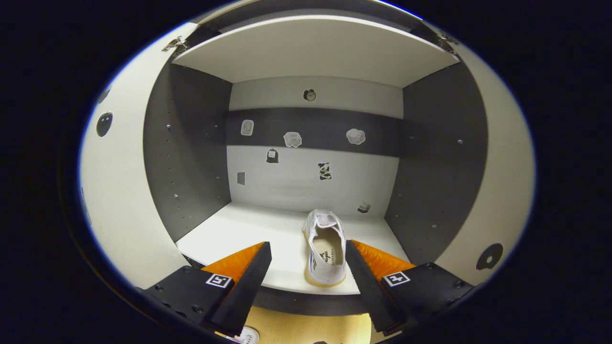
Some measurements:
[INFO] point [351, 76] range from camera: 30.1 centimetres
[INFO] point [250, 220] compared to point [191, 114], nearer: Point [191, 114]
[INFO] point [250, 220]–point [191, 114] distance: 33.8 centimetres
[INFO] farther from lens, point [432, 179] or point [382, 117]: Point [382, 117]
